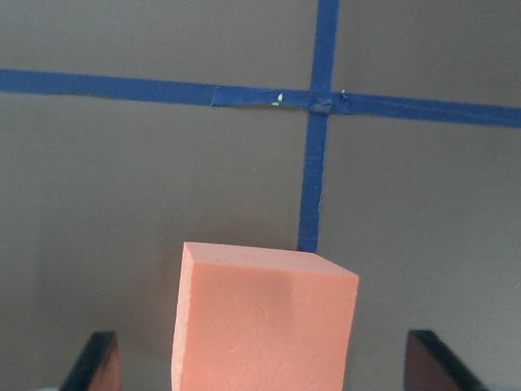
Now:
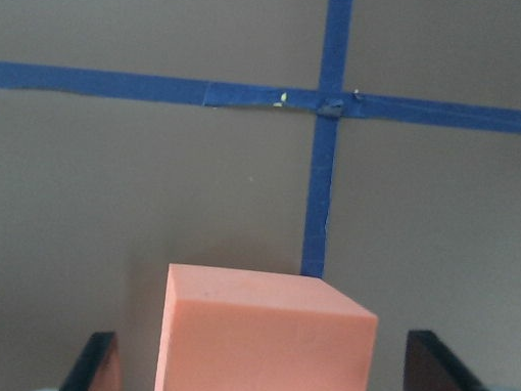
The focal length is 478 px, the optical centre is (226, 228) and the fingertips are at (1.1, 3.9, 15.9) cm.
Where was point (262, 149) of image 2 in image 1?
[262, 143]
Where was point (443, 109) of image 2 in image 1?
[421, 105]
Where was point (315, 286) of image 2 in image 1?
[308, 257]
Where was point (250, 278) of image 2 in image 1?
[253, 251]
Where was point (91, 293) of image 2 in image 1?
[118, 268]
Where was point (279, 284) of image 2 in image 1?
[278, 255]
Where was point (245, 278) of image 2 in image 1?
[249, 251]
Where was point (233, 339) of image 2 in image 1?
[240, 295]
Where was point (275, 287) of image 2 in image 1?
[274, 257]
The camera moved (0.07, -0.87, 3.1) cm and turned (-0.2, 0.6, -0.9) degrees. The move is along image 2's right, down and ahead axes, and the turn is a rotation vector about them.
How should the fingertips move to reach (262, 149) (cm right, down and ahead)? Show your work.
In image 1: (262, 143)
Lens distortion: small
Without the rotation = (262, 143) rotated by (0.2, -0.6, 0.9) degrees = (258, 142)
Disparity in y = 142 − 149 = -7 px, too small to triangulate
Depth ≈ 19.3 cm
Right of the camera = (x − centre x) × depth ÷ focal length = (262 − 226) × 19.3 ÷ 478 = 1.5 cm
Down from the camera = (y − centre y) × depth ÷ focal length = (149 − 228) × 19.3 ÷ 478 = -3.2 cm
From the fingertips = (right, down, depth) − fingertips = (1.5, -3.2, 19.3) − (1.1, 3.9, 15.9) = (0.4, -7.1, 3.4) cm
Between the fingers? no
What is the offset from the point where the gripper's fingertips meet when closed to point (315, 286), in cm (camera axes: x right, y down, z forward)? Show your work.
In image 1: (308, 257)
Lens distortion: small
Without the rotation = (308, 257) rotated by (0.2, -0.6, 0.9) degrees = (302, 257)
Disparity in y = 257 − 286 = -29 px
Pixels from centre = 257 − 228 = 29 px
Depth = (focal length × move down − pixels from centre × move ahead) ÷ disparity = (478 × (-0.87) − 29 × 3.1) ÷ (-29) = (-415.86 − 89.9) ÷ (-29) = -505.76 ÷ (-29) = 17.4 cm
Right of the camera = (x − centre x) × depth ÷ focal length = (315 − 226) × 17.4 ÷ 478 = 3.2 cm
Down from the camera = (y − centre y) × depth ÷ focal length = (286 − 228) × 17.4 ÷ 478 = 2.1 cm
From the fingertips = (right, down, depth) − fingertips = (3.2, 2.1, 17.4) − (1.1, 3.9, 15.9) = (2.1, -1.8, 1.5) cm
Between the fingers? no
